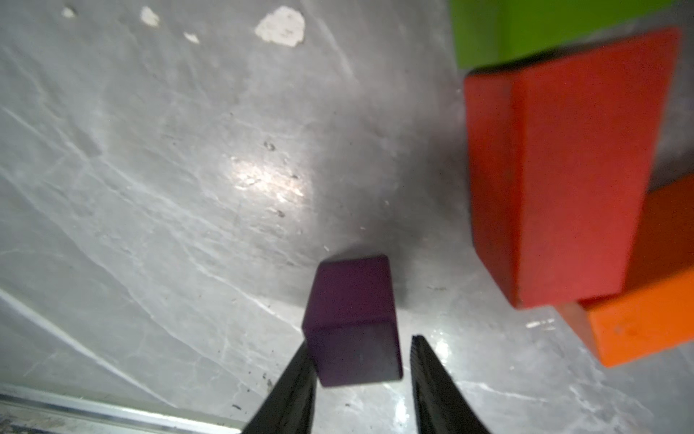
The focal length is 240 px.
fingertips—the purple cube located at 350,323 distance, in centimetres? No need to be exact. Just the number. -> 3
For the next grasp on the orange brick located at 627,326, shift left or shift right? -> right
